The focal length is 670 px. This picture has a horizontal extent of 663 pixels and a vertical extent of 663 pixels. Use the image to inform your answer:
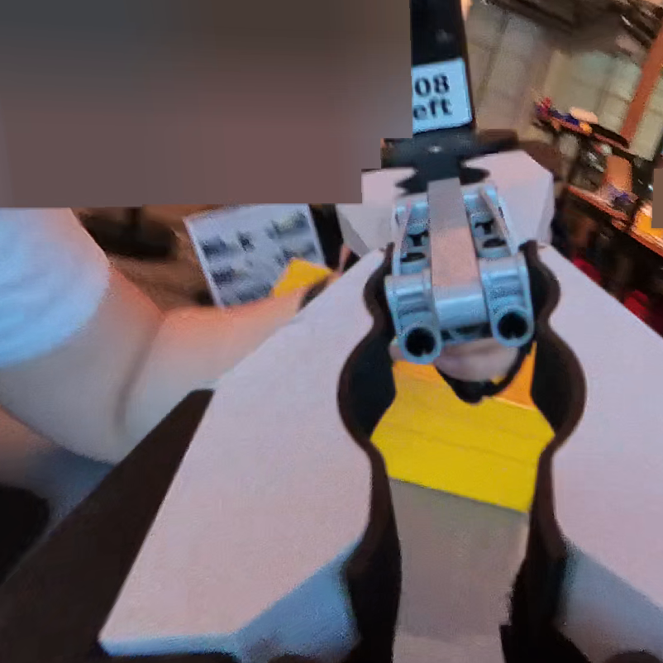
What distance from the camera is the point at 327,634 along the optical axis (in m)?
0.07

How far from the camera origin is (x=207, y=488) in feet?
0.28

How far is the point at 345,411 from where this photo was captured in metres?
0.09

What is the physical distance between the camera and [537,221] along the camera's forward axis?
17.7cm

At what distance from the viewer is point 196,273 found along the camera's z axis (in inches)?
119.51

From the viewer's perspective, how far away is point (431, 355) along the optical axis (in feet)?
0.39

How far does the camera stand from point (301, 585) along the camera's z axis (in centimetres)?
7.1

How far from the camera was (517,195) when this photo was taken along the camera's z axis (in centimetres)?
18.8
